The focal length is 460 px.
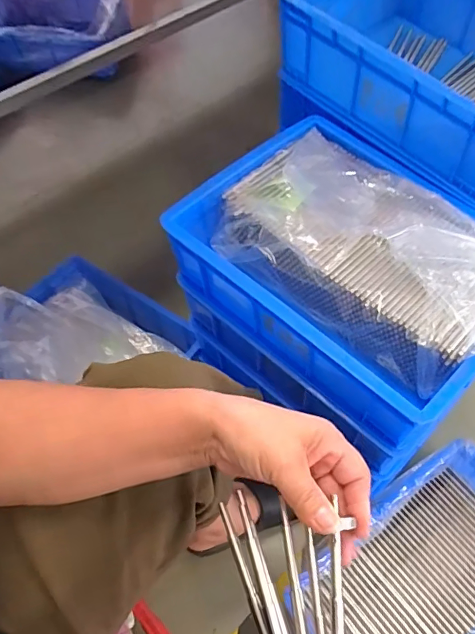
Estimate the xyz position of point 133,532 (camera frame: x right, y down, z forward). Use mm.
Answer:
(-90, 190, 388)

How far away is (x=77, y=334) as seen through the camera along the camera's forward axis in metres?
0.86

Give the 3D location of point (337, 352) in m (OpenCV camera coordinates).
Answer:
(0.111, 0.041, 0.487)

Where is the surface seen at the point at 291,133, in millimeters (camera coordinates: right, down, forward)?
(83, -252, 693)

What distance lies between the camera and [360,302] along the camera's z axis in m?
0.55

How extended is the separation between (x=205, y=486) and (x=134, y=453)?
0.433 feet

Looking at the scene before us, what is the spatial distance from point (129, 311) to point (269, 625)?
0.69 metres

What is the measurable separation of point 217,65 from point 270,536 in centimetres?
135.8

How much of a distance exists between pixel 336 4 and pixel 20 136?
0.96 metres

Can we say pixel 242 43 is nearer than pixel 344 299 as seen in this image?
No

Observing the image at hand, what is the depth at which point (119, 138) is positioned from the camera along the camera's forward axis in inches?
65.27

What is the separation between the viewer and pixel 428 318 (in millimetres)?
520

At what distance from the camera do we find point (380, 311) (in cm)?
53.2

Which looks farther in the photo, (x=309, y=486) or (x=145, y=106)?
(x=145, y=106)

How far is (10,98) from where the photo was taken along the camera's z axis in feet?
3.95

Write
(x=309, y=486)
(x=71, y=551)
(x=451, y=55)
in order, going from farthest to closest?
(x=451, y=55), (x=71, y=551), (x=309, y=486)

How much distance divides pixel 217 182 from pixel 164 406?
1.280ft

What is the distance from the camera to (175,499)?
395 mm

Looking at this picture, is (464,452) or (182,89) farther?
(182,89)

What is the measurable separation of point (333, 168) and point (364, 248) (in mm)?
127

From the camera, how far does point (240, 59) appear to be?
149.8 centimetres

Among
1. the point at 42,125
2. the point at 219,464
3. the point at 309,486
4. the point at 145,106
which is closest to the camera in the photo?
the point at 309,486

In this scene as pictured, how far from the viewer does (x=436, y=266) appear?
1.744 ft
